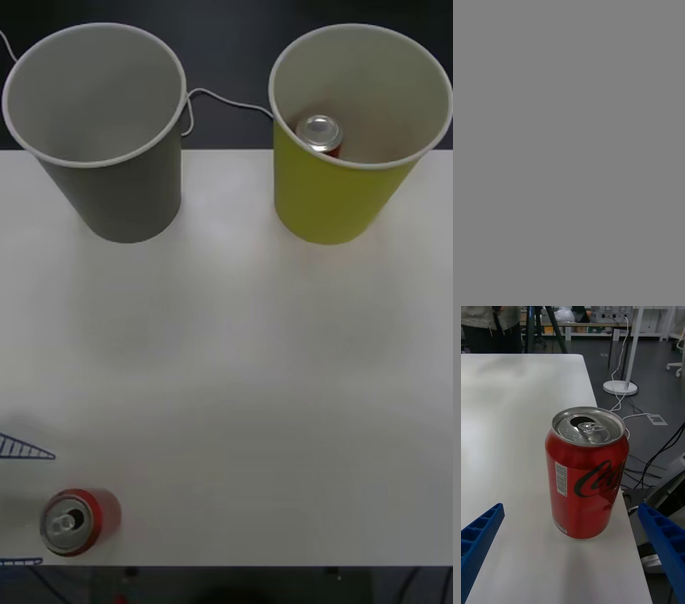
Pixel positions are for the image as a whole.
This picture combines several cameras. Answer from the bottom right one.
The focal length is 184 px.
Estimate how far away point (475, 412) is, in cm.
41.6
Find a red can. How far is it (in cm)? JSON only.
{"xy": [587, 469], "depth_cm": 12.2}
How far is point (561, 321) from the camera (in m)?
2.325
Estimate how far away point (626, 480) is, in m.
1.251
